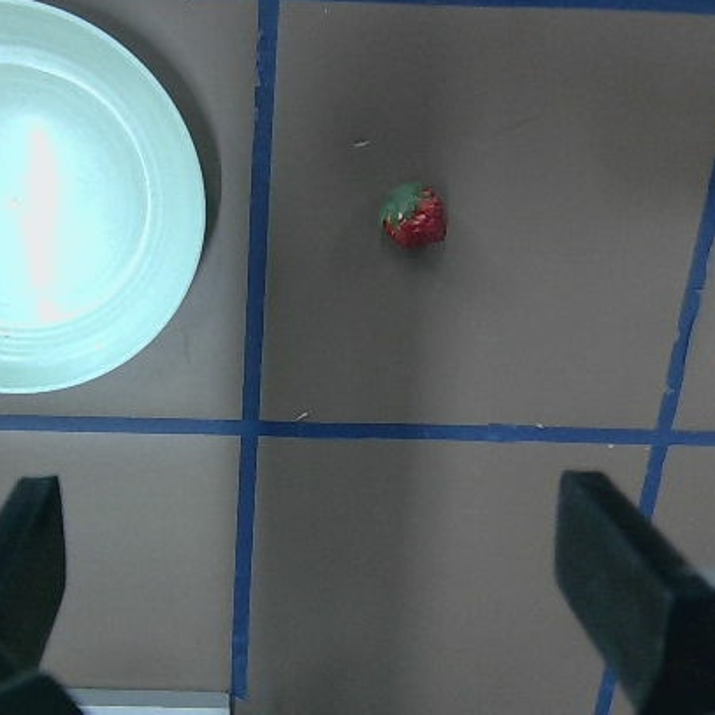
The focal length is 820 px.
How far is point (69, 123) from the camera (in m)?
0.41
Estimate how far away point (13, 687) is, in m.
0.08
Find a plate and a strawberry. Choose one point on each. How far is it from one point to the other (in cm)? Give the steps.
Plate: at (2, 187), depth ≈ 42.2 cm
Strawberry: at (413, 215), depth ≈ 41.0 cm
Gap across the image ≈ 20.9 cm
Depth gap = 42.2 - 41.0 = 1.2 cm
Total distance = √(gap across the image² + depth gap²) = √(20.9² + 1.2²) = 20.9 cm
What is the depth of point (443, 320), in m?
0.45
